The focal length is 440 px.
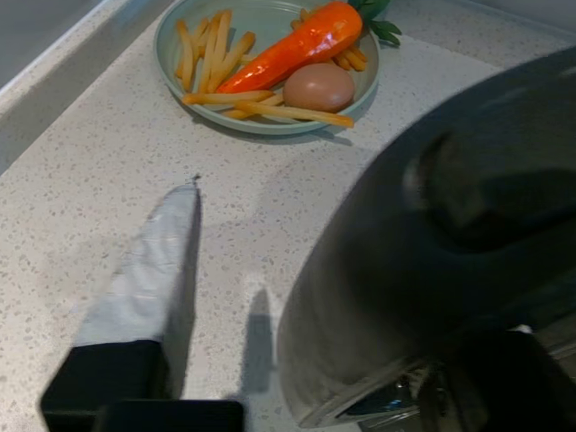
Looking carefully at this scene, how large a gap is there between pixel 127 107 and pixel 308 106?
0.514 ft

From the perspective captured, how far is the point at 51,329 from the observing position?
0.26 metres

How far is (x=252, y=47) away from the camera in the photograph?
1.361ft

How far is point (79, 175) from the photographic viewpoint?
32.3 centimetres

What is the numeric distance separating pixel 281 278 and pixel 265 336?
4.3cm

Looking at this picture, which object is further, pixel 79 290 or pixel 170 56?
pixel 170 56

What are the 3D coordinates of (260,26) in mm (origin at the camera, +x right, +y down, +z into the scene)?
(-28, -190, 432)

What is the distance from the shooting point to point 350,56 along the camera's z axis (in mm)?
404

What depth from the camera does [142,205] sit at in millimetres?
318

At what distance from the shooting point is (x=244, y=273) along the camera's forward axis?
30.1 cm

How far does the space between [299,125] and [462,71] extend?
0.654ft

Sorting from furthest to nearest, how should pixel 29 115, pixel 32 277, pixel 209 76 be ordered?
pixel 209 76 > pixel 29 115 > pixel 32 277

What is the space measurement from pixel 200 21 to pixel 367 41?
6.47 inches

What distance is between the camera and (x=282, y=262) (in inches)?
12.18

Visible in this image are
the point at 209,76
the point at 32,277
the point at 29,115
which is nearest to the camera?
the point at 32,277

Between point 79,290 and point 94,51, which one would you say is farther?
point 94,51

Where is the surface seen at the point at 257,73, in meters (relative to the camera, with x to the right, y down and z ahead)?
(-0.027, -0.122, 0.370)

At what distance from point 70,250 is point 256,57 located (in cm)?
22.1

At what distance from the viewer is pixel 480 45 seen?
42.3 centimetres

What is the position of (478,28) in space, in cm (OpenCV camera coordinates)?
(17.4, -17.4, 41.6)

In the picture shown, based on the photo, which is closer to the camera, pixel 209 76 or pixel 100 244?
pixel 100 244

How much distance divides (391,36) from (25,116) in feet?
1.12

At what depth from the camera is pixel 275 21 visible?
438 millimetres
